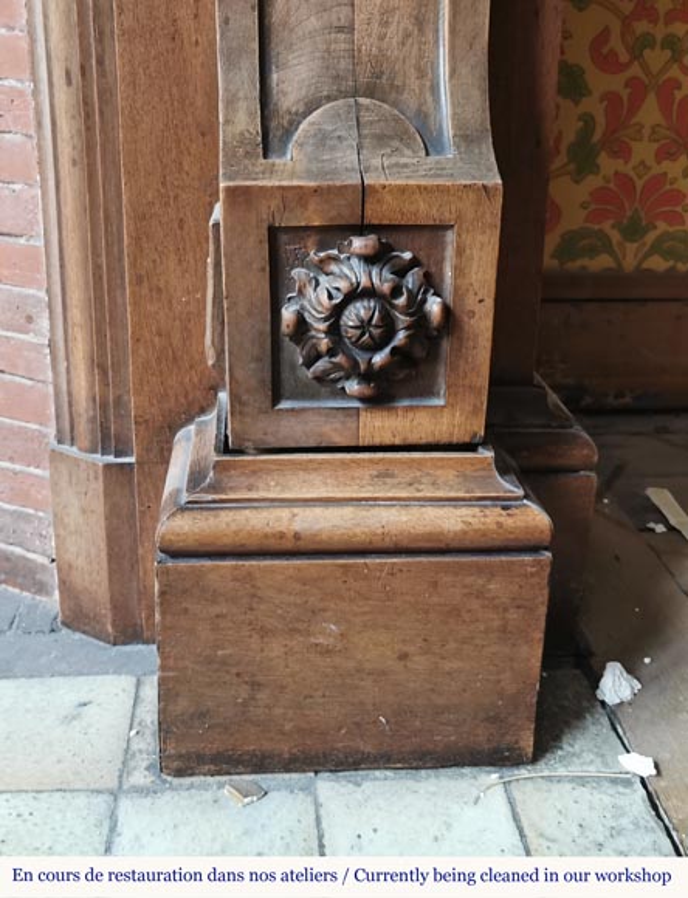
The width across the molded wood base located at column 346, row 609 works out to 262 mm.
Going straight from the square carved panel located at column 360, row 318 to the molded wood base located at column 346, row 609 covers 198 mm.
The carved rosette medallion measures 97 mm across.
